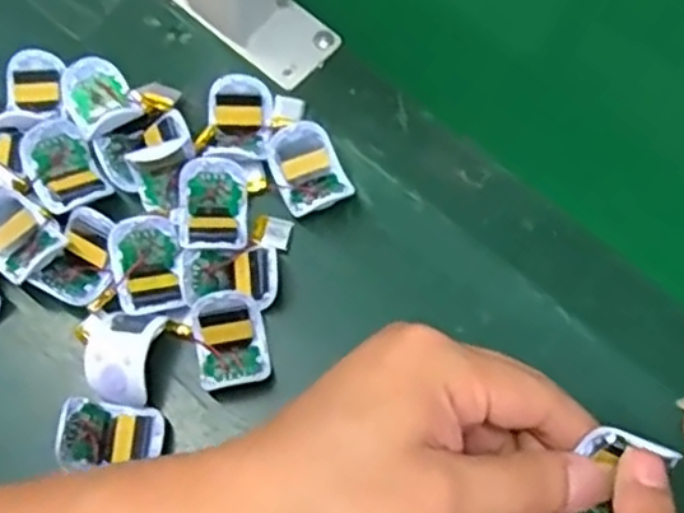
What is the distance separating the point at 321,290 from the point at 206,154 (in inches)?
3.13

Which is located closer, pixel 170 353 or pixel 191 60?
pixel 170 353

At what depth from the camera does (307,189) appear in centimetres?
39.2

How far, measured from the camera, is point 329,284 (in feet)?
1.249

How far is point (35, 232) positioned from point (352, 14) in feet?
0.911

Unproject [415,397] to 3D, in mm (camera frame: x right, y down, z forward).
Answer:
(23, 44, 257)

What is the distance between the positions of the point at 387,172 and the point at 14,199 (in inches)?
6.60

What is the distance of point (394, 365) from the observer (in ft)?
0.861

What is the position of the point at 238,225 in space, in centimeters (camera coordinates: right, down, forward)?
(-4.7, -1.3, 38.6)

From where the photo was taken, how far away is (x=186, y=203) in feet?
1.255

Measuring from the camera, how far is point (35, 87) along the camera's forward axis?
415 mm

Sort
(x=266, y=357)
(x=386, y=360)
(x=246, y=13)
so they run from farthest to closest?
(x=246, y=13), (x=266, y=357), (x=386, y=360)

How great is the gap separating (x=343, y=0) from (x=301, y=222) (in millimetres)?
223

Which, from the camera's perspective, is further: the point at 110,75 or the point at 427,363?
the point at 110,75

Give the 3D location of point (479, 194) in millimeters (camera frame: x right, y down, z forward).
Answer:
(63, -27, 391)

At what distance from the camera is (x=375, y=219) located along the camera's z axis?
38.7 centimetres

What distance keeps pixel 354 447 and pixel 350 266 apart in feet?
0.475

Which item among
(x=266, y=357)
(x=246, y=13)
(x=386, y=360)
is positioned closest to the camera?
(x=386, y=360)

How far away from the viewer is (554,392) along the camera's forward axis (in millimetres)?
279

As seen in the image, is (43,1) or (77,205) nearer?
(77,205)

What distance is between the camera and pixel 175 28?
431 mm

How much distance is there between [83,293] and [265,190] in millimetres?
94

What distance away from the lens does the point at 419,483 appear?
0.816ft
